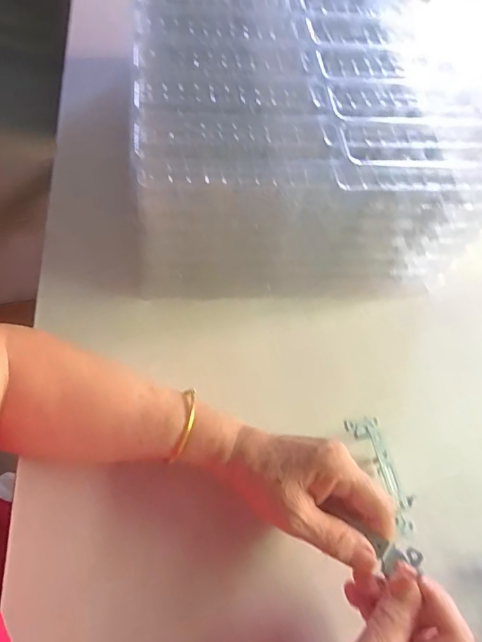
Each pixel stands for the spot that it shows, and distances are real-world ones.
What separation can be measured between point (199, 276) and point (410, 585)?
1.014 ft

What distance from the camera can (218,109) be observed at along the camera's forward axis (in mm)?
409

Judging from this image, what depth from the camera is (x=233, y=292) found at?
47.9 centimetres

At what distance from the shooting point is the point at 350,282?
493mm

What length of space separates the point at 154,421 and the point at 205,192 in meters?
0.192

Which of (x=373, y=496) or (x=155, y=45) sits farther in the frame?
(x=155, y=45)

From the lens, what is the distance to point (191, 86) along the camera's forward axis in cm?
41.2

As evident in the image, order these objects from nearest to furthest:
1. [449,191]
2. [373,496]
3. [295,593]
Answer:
[373,496]
[295,593]
[449,191]

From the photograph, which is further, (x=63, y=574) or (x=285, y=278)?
(x=285, y=278)

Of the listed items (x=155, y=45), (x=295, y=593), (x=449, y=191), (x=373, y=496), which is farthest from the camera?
(x=155, y=45)

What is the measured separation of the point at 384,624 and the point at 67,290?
40.1 centimetres

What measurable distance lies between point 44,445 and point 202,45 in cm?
41.5

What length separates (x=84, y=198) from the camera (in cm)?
52.5

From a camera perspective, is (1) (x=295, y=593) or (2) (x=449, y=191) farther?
(2) (x=449, y=191)

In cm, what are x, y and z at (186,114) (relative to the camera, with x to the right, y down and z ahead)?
(-5.1, -18.7, 39.7)

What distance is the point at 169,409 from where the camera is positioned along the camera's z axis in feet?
1.150

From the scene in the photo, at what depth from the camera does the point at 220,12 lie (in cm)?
47.9

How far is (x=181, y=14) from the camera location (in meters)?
0.469

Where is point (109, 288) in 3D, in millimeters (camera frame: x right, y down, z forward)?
(-144, -37, 472)

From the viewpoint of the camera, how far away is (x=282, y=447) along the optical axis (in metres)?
0.337

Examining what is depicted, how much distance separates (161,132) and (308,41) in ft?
0.587

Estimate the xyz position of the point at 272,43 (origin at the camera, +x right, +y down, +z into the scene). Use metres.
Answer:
(0.031, -0.293, 0.467)

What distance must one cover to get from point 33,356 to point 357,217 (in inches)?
12.24
